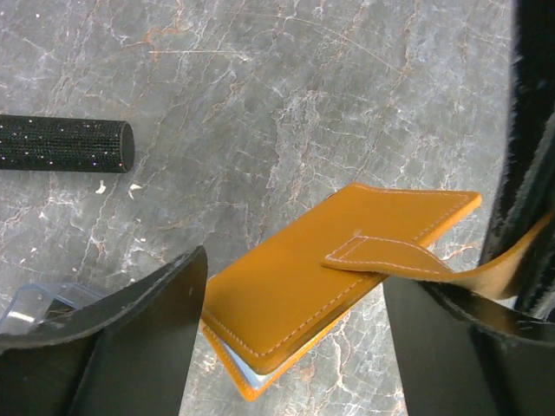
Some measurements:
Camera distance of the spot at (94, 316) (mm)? ~83 millimetres
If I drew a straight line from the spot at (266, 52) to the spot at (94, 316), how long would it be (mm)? ~297 millimetres
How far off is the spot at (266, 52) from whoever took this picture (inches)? ~13.0 inches
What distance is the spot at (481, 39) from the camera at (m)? ~0.355 metres
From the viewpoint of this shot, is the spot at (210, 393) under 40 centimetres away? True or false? true
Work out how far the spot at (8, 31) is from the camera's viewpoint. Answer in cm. ~31.3 centimetres
